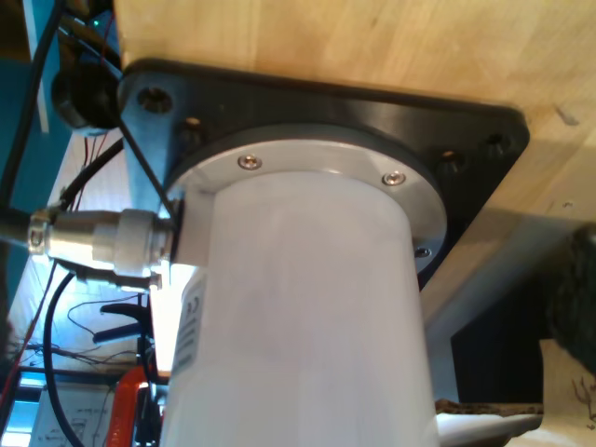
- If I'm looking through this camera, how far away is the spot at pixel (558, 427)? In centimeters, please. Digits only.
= 19.7
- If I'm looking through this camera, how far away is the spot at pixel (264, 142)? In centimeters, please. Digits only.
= 19.7
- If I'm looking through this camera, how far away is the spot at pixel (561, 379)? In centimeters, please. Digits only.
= 20.7
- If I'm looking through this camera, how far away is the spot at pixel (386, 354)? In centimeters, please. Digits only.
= 17.2
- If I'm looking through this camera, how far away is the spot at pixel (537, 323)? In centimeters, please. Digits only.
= 27.7
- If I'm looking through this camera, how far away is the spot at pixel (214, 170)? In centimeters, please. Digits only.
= 20.9
